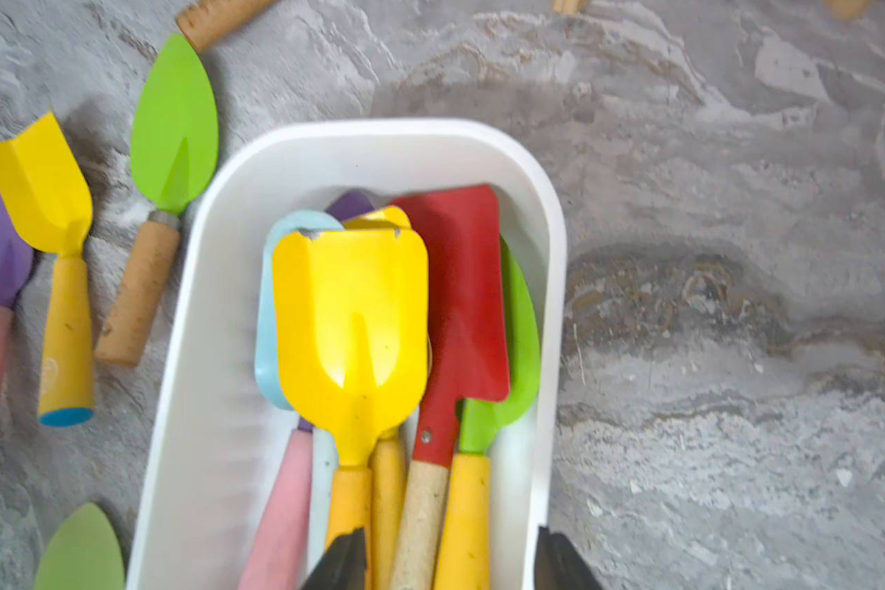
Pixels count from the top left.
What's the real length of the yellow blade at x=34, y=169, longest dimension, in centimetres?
9.4cm
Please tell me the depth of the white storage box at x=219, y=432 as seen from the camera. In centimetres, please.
21.8cm
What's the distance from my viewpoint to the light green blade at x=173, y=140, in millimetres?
299mm
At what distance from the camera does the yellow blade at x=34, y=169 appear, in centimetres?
31.8cm
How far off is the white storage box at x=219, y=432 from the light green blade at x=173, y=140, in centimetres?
18.6cm
